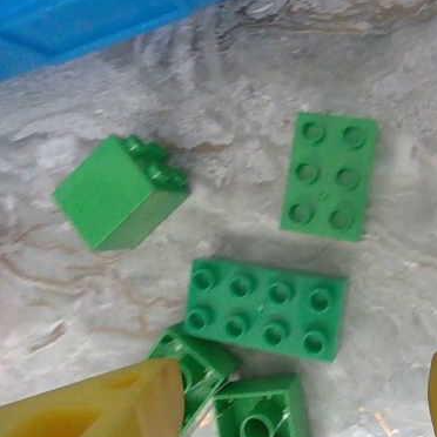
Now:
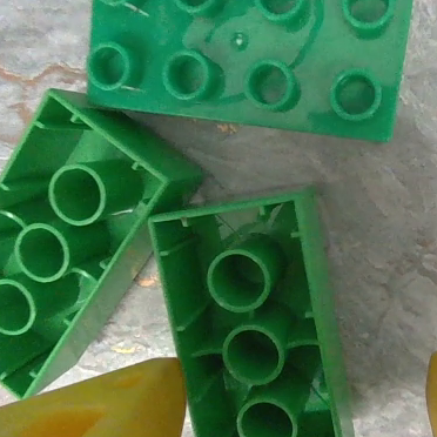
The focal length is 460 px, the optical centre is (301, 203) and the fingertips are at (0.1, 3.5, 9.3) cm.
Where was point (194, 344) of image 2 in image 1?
out of view
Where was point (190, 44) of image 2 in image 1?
[236, 310]
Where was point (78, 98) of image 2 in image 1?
[178, 328]
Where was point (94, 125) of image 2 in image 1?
[186, 344]
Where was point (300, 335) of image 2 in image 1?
out of view
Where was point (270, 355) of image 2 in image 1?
out of view
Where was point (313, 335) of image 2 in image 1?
out of view
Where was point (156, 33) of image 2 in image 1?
[220, 304]
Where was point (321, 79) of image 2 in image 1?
[298, 332]
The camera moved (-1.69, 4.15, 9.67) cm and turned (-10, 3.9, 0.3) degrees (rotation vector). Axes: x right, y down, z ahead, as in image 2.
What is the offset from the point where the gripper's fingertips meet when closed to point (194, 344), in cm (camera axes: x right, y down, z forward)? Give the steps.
Match in image 1: out of view, so can't triangulate
Depth ≈ 10.0 cm
Right of the camera = (x − centre x) × depth ÷ focal length = (194 − 301) × 10.0 ÷ 460 = -2.3 cm
Down from the camera = (y − centre y) × depth ÷ focal length = (344 − 203) × 10.0 ÷ 460 = 3.1 cm
From the fingertips = (right, down, depth) − fingertips = (-2.3, 3.1, 10.0) − (0.1, 3.5, 9.3) = (-2.4, -0.4, 0.7) cm
Is that point where the fingertips would close? maybe
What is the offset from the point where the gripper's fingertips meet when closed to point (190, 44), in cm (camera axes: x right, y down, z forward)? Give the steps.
Match in image 1: (236, 310)
Lens distortion: small
Corrected for the turn = (236, 310) rotated by (10, -3.9, -0.3) degrees = (206, 229)
Parallax in y = 229 − 44 = 185 px
Pixels from centre = 229 − 203 = 26 px
Depth = (focal length × move down − pixels from centre × move ahead) ÷ parallax = (460 × 4.15 − 26 × 9.67) ÷ 185 = (1909 − 251.42) ÷ 185 = 1657.58 ÷ 185 = 9.0 cm
Right of the camera = (x − centre x) × depth ÷ focal length = (190 − 301) × 9.0 ÷ 460 = -2.2 cm
Down from the camera = (y − centre y) × depth ÷ focal length = (44 − 203) × 9.0 ÷ 460 = -3.1 cm
From the fingertips = (right, down, depth) − fingertips = (-2.2, -3.1, 9.0) − (0.1, 3.5, 9.3) = (-2.3, -6.6, -0.3) cm
Is that point where the fingertips would close? no
